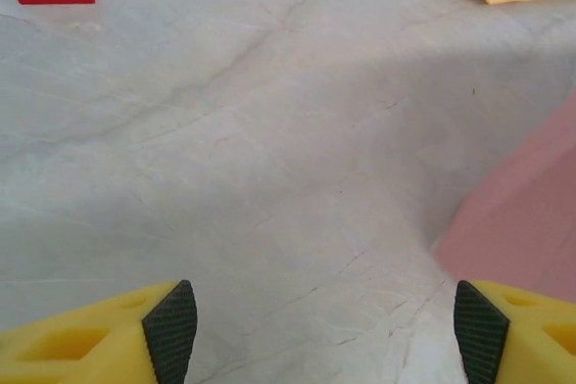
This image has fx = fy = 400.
Moving straight along its axis, the tool tip reaches the level of the pink paper box at pixel (557, 225) after 1.4 inches.
Seen from the wrist camera, the pink paper box at pixel (557, 225) is offset from the fingertips by 2.9 inches right.
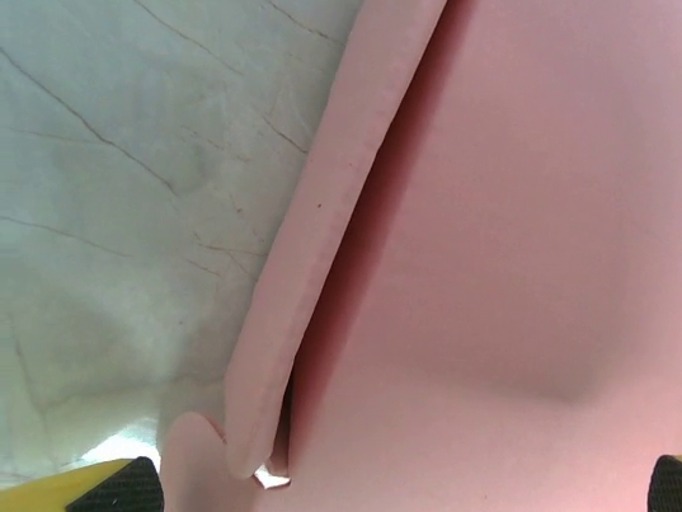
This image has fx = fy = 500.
Moving straight along its axis, the tool tip reaches the level of the pink sheet at pixel (565, 299) after 1.2 inches.
Seen from the wrist camera, the pink sheet at pixel (565, 299) is offset from the fingertips by 1.4 inches right.
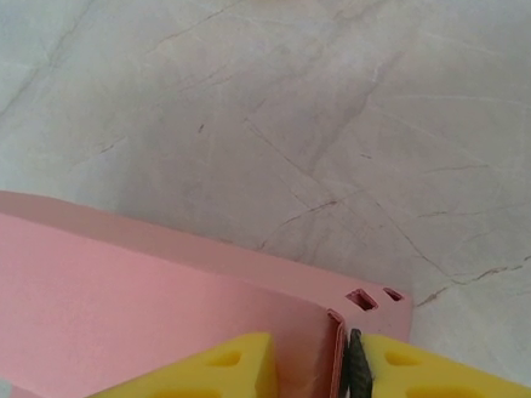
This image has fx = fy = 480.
Moving straight along its axis, the tool tip reaches the level of the pink paper box at pixel (63, 299) after 0.8 inches.
Seen from the wrist camera, the pink paper box at pixel (63, 299) is offset from the fingertips by 2.4 inches left.
